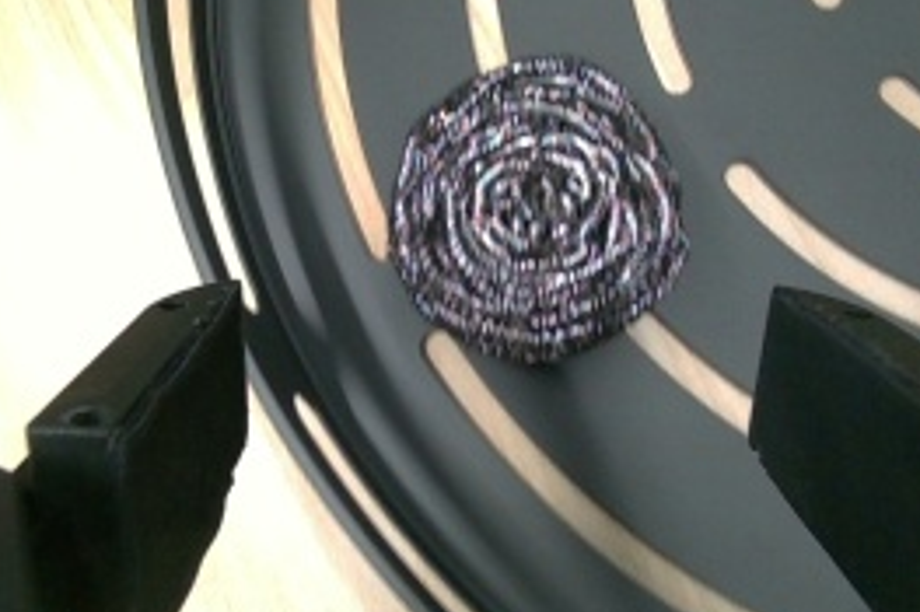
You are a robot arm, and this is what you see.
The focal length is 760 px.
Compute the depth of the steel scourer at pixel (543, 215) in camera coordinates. It's about 14.0 cm away.
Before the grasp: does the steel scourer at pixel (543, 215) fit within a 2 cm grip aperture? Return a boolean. False
